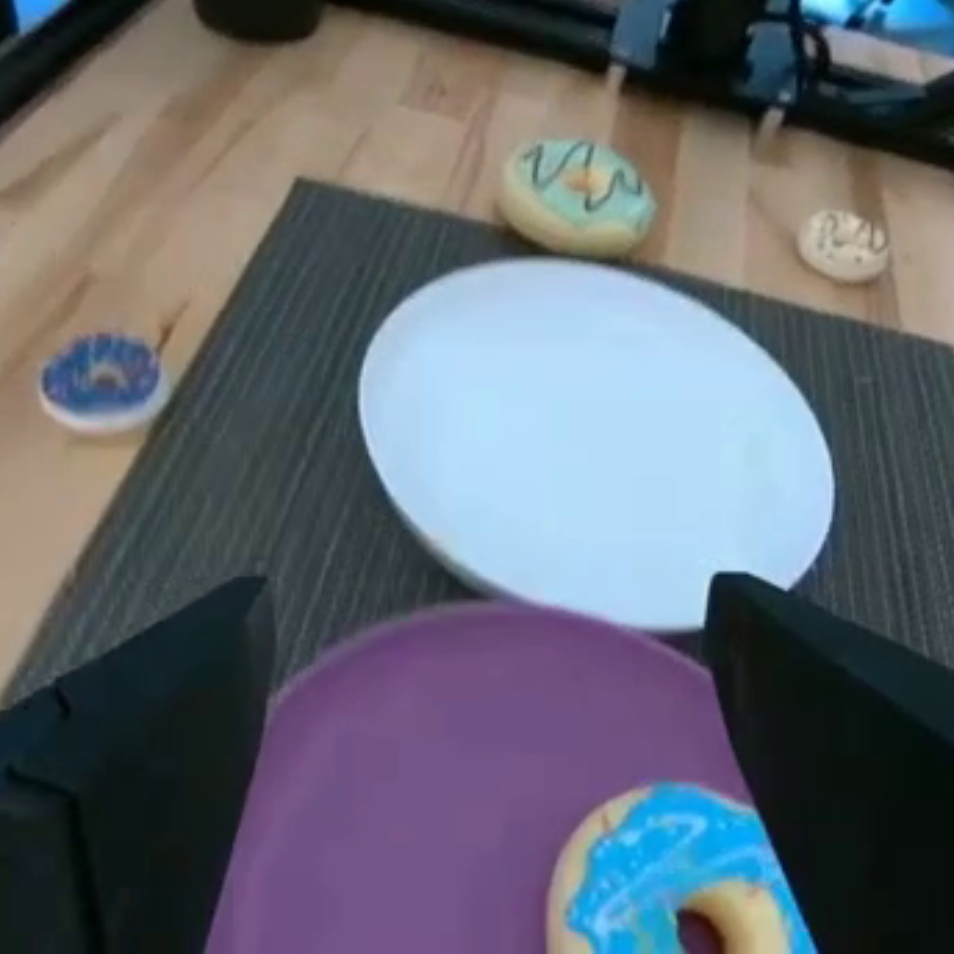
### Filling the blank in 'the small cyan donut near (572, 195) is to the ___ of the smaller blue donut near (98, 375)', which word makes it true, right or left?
right

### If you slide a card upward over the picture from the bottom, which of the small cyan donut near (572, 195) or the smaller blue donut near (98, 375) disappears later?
the small cyan donut

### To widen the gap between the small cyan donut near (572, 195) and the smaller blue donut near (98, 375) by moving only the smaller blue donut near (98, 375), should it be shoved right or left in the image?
left

